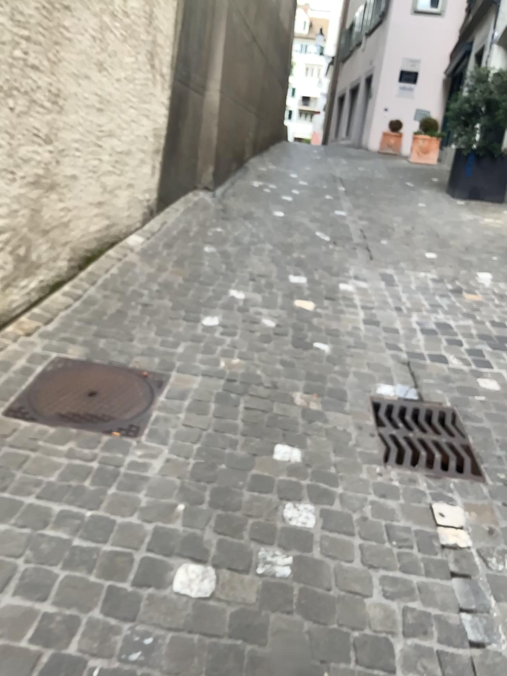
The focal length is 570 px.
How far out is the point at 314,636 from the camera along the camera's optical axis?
1392 millimetres

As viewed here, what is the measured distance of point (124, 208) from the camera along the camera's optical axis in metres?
3.87

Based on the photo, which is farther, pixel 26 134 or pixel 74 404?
pixel 26 134

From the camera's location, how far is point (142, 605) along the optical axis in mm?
1396

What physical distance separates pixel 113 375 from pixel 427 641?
1530 mm

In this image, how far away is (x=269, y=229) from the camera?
482 cm

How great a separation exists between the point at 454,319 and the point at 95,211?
2240 millimetres

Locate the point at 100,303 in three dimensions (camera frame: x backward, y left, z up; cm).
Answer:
(-303, 81, 14)

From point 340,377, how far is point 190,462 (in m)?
0.98

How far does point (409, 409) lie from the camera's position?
251 cm

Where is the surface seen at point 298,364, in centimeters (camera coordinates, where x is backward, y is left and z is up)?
(-270, -22, -16)

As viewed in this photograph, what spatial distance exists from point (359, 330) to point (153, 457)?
1.62 meters

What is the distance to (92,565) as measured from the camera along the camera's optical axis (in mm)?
1479

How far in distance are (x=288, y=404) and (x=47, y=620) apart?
1271 mm

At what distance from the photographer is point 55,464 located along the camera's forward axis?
182 centimetres

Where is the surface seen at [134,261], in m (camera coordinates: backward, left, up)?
(-3.64, 0.75, 0.44)

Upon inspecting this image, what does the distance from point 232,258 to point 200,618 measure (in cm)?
286

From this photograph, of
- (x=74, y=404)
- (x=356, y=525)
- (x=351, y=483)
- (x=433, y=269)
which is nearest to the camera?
(x=356, y=525)

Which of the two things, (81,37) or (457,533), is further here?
(81,37)

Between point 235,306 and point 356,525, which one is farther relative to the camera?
point 235,306

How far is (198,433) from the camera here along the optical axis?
210 centimetres

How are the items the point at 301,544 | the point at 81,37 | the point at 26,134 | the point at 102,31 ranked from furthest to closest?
1. the point at 102,31
2. the point at 81,37
3. the point at 26,134
4. the point at 301,544

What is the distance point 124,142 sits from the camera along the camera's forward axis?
3699 mm
